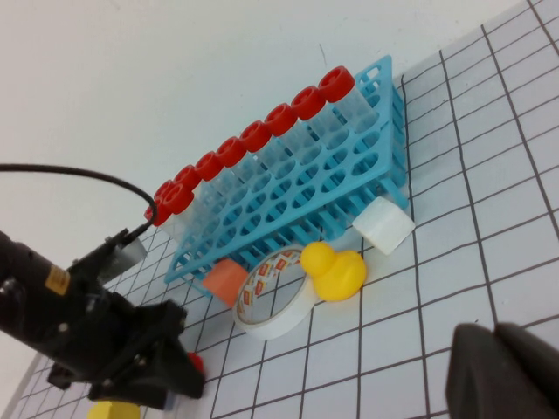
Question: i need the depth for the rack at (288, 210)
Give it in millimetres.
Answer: It's roughly 448 mm from the lens.

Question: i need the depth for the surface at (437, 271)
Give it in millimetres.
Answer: It's roughly 357 mm from the lens.

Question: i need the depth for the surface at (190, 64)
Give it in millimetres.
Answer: It's roughly 611 mm from the lens.

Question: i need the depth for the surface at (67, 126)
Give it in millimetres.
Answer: It's roughly 686 mm from the lens.

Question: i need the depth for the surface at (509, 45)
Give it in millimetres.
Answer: It's roughly 485 mm from the lens.

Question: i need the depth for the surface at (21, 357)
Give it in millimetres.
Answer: It's roughly 788 mm from the lens.

